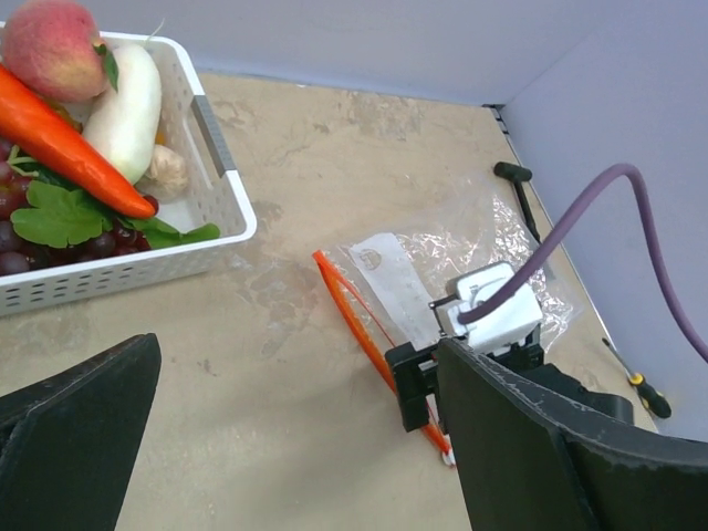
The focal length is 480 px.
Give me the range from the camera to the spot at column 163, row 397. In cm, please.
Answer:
37.0 cm.
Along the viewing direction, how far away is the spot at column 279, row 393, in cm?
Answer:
42.7 cm.
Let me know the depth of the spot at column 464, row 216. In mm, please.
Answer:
695 mm.
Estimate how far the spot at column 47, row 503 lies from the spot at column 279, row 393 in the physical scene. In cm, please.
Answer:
35.2 cm.
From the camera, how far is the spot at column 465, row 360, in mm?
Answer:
123 mm.
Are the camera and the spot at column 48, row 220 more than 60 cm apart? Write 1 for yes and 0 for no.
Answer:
0
